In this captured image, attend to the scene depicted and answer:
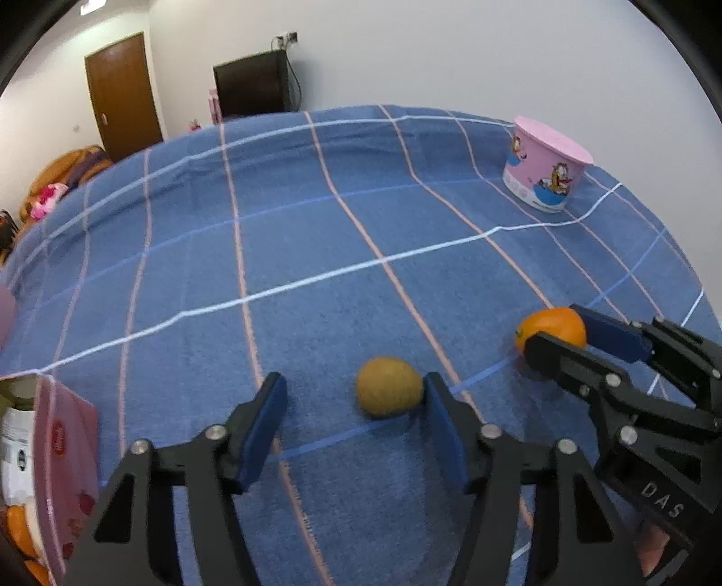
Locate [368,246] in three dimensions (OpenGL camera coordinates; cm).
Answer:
(1.0, 4.2, -18.5)

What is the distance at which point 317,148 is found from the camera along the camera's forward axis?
23.3cm

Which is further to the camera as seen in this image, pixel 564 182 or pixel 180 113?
pixel 180 113

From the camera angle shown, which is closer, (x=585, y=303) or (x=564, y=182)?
(x=585, y=303)

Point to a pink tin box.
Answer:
(59, 455)

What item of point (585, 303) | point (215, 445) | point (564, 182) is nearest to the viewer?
point (215, 445)

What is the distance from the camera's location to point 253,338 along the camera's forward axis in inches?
5.51

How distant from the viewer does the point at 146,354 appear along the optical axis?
12.9 centimetres

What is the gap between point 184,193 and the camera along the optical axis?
208mm

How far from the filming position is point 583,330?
10.1cm

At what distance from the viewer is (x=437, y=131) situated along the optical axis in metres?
0.256

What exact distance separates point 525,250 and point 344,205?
152 mm

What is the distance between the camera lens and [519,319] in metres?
0.145

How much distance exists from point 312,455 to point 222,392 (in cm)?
5.3

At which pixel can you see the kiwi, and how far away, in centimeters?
(389, 391), 10.1 centimeters

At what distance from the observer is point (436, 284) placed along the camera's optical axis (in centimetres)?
16.4

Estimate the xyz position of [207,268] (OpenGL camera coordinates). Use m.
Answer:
(-0.102, 0.028, -0.172)

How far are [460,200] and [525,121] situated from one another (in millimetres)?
147

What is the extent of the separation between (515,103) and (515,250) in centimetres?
85.5
